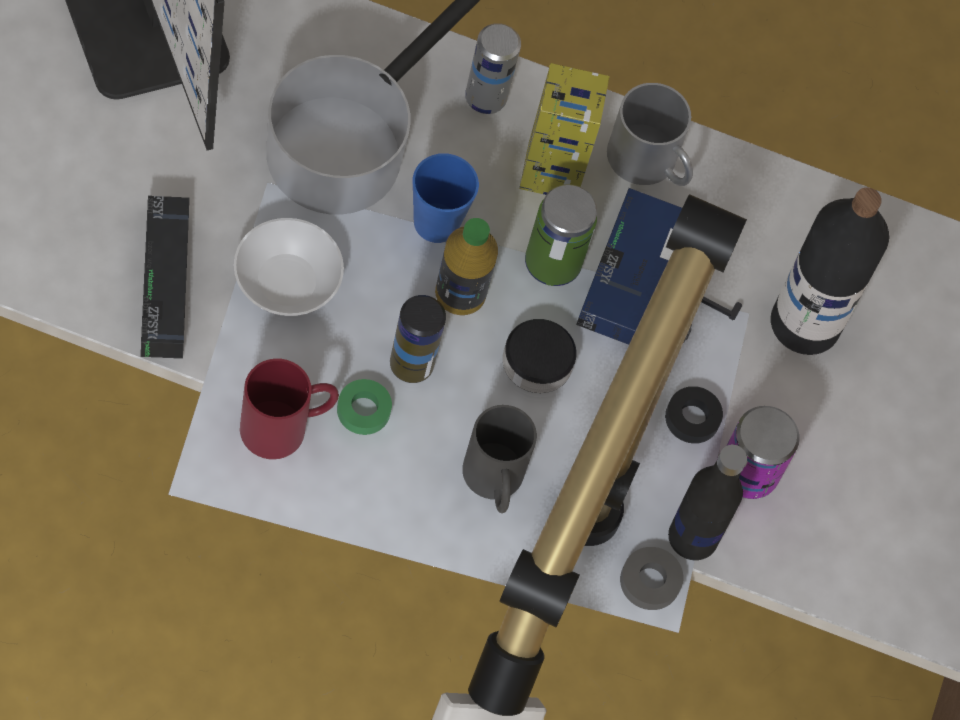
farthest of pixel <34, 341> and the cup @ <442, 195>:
pixel <34, 341>
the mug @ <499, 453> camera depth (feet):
10.9
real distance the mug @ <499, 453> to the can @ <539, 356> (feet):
0.4
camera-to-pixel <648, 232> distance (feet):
11.3
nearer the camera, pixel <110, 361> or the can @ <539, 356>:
can @ <539, 356>
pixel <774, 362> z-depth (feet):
11.3
